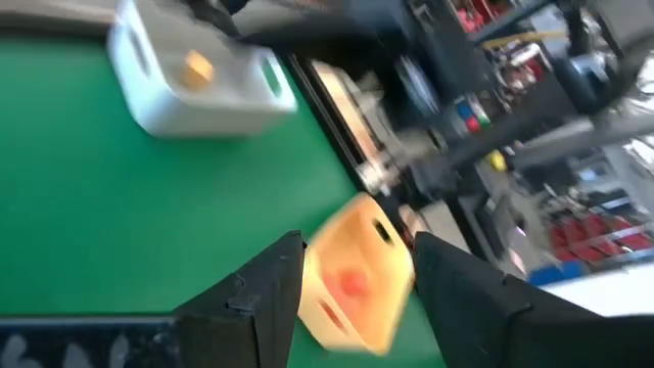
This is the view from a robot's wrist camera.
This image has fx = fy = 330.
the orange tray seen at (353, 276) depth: 47.9 cm.
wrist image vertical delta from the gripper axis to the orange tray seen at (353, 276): Down 23.0 cm.
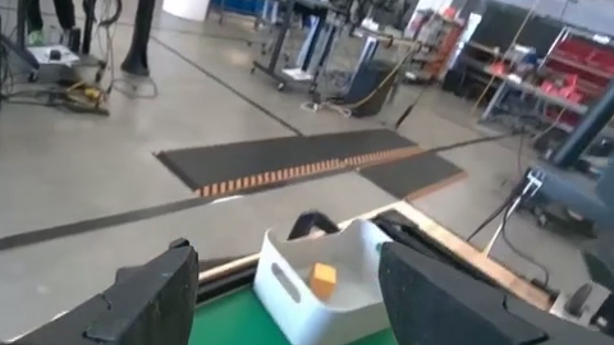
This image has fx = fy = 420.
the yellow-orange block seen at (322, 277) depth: 53.7 cm.
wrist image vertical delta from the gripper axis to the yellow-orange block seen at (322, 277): Down 23.9 cm.
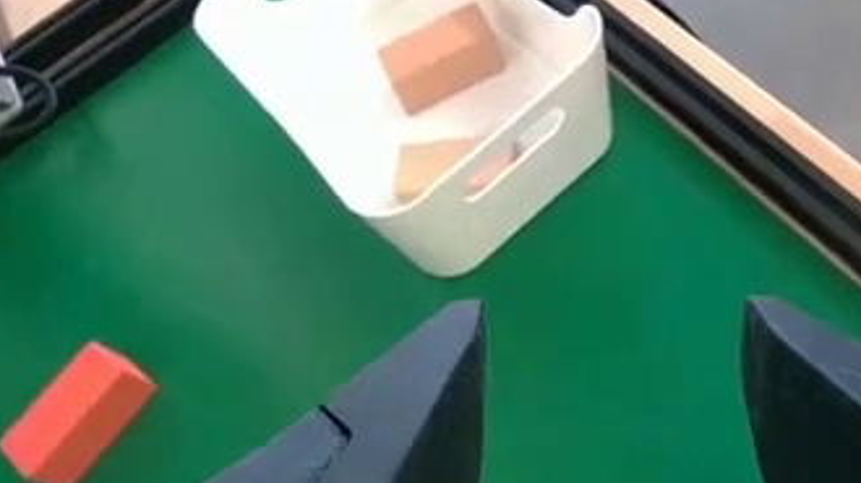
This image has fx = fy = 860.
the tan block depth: 44.5 cm.
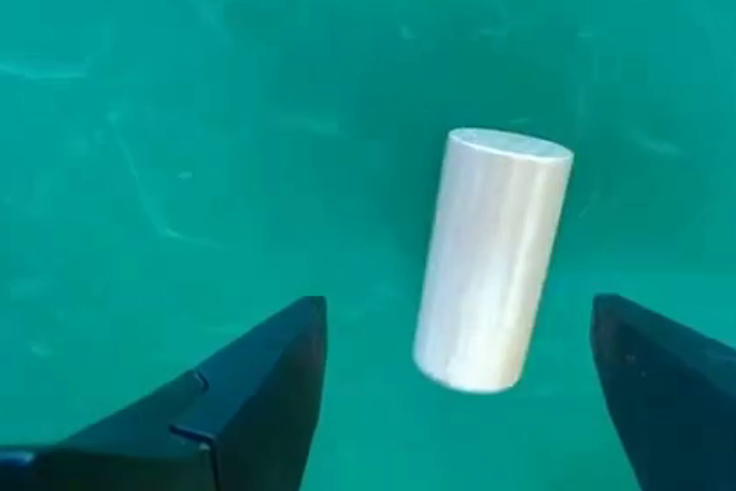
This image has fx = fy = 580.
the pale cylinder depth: 13.3 cm.
